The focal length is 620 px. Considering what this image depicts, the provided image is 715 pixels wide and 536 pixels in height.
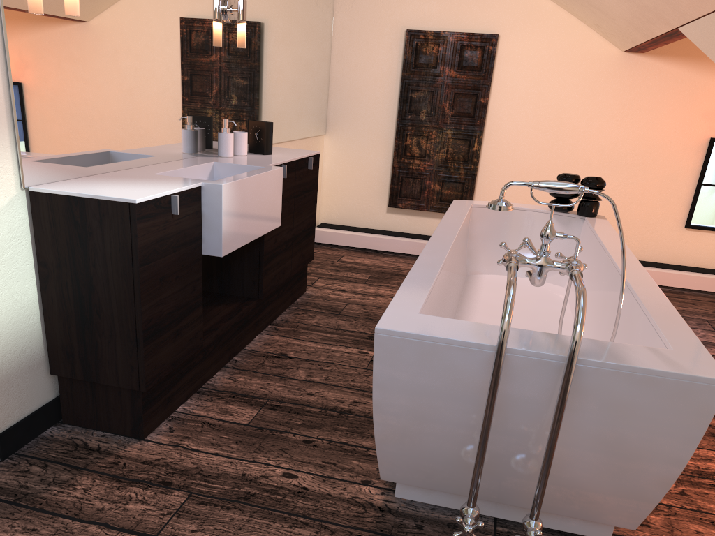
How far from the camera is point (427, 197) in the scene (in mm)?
4785

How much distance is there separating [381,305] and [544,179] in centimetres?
181

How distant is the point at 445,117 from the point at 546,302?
209 centimetres

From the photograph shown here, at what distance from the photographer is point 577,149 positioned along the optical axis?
4.47m

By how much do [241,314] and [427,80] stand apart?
2580mm

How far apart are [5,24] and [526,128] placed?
3584mm

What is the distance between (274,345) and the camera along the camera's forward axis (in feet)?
9.80

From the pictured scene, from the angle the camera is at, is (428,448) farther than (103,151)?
No

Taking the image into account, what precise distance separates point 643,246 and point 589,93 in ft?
3.89

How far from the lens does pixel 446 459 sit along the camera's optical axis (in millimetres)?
1732

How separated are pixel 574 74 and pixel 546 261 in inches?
128

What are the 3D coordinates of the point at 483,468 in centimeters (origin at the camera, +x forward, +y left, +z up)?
(172, -35, -49)

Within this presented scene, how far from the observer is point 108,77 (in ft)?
7.15

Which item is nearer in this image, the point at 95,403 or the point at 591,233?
the point at 95,403

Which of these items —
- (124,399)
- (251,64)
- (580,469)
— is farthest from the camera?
(251,64)

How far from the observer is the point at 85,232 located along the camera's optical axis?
189cm

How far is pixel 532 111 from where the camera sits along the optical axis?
4.47m

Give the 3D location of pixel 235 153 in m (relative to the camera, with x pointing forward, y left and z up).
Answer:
(3.04, 0.60, 0.68)

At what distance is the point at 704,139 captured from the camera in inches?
168

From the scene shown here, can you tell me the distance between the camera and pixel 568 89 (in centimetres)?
437

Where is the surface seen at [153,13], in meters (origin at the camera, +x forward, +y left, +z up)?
(2.40, 0.79, 1.08)

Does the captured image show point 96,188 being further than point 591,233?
No

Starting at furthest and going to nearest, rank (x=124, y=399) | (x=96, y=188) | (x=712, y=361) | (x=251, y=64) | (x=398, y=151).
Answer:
1. (x=398, y=151)
2. (x=251, y=64)
3. (x=124, y=399)
4. (x=96, y=188)
5. (x=712, y=361)
